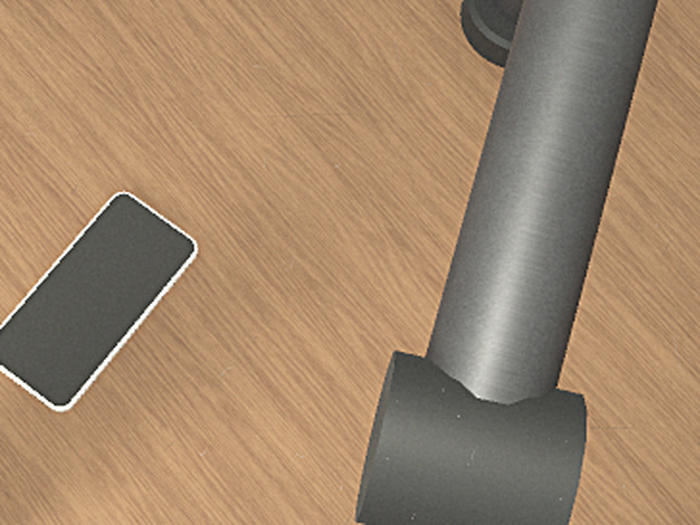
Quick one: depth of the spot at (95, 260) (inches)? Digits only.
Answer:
35.5
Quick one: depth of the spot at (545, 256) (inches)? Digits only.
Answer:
19.3
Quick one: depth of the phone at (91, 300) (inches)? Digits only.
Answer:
35.1
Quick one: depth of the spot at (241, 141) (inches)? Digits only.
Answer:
37.3
